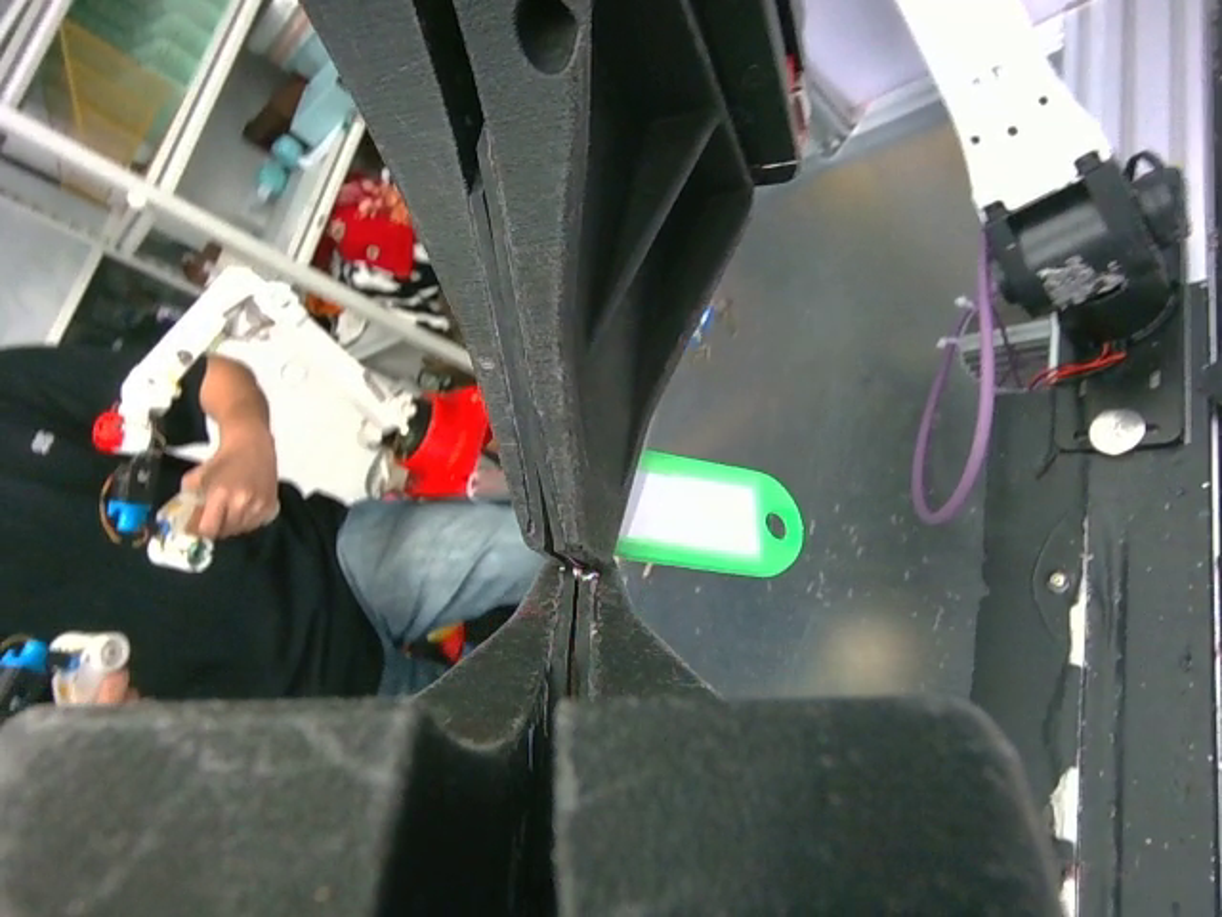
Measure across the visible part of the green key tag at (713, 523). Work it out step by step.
Physical size ≈ 2.1 cm
Edges: (705, 570), (725, 465)
Size in the image = √((725 − 705)² + (570 − 465)²) = 107 px
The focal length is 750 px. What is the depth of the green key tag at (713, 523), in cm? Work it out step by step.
Distance = focal length × physical size / size in the image = 750 × 2.1 / 107 = 14.7 cm
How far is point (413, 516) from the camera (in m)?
1.029
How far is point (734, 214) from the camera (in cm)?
14.4
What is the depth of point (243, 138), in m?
2.087
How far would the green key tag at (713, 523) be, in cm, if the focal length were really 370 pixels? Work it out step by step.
Distance = focal length × physical size / size in the image = 370 × 2.1 / 107 = 7.3 cm
